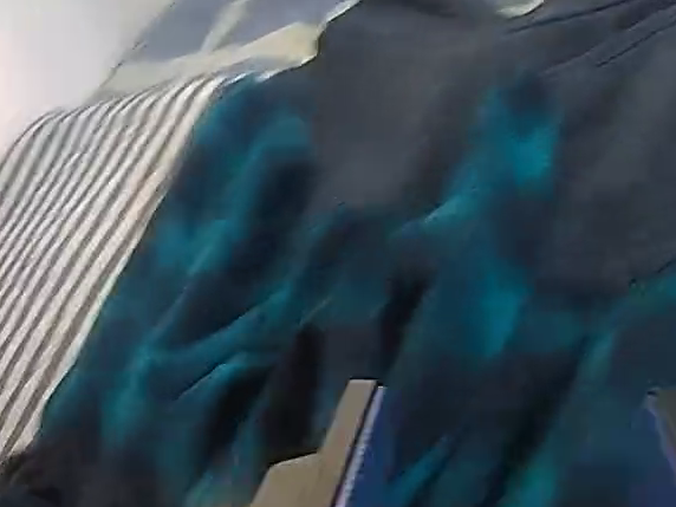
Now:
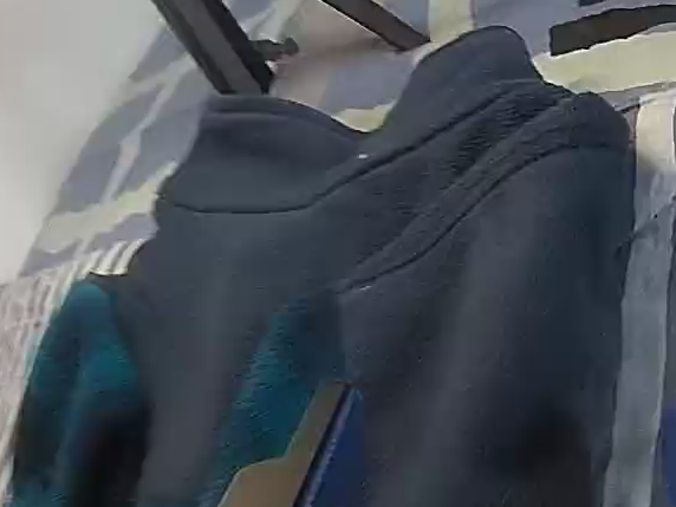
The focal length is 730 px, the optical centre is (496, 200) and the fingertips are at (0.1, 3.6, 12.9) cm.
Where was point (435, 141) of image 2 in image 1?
[604, 11]
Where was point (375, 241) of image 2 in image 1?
[553, 60]
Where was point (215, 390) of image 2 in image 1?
[404, 151]
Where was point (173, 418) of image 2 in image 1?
[344, 181]
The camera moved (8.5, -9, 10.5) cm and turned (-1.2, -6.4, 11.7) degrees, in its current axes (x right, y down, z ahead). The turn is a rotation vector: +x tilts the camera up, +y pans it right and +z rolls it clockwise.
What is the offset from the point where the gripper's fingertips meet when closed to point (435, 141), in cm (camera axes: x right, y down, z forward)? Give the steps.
In image 1: (604, 11)
Lens distortion: small
With the camera's turn undone = (604, 11) rotated by (1.2, 6.4, -11.7) degrees = (646, -36)
Disparity in x = 646 - 435 = 211 px
Pixels from centre = 646 - 496 = 150 px
Depth = (focal length * move right - pixels from centre * move ahead) / disparity = (730 * 8.5 - 150 * 10.5) / 211 = (6205 - 1575) / 211 = 4630 / 211 = 21.9 cm
Right of the camera = (x - centre x) * depth / focal length = (435 - 496) * 21.9 / 730 = -1.8 cm
Down from the camera = (y - centre y) * depth / focal length = (141 - 200) * 21.9 / 730 = -1.8 cm
Offset = (right, down, depth) - fingertips = (-1.8, -1.8, 21.9) - (0.1, 3.6, 12.9) = (-1.9, -5.4, 9.0) cm
Between the fingers? no
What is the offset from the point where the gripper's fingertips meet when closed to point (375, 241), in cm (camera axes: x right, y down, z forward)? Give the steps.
In image 1: (553, 60)
Lens distortion: small
With the camera's turn undone = (553, 60) rotated by (1.2, 6.4, -11.7) degrees = (604, 25)
Disparity in x = 604 - 375 = 229 px
Pixels from centre = 604 - 496 = 108 px
Depth = (focal length * move right - pixels from centre * move ahead) / disparity = (730 * 8.5 - 108 * 10.5) / 229 = (6205 - 1134) / 229 = 5071 / 229 = 22.1 cm
Right of the camera = (x - centre x) * depth / focal length = (375 - 496) * 22.1 / 730 = -3.7 cm
Down from the camera = (y - centre y) * depth / focal length = (241 - 200) * 22.1 / 730 = 1.2 cm
Offset = (right, down, depth) - fingertips = (-3.7, 1.2, 22.1) - (0.1, 3.6, 12.9) = (-3.8, -2.4, 9.2) cm
Between the fingers? no
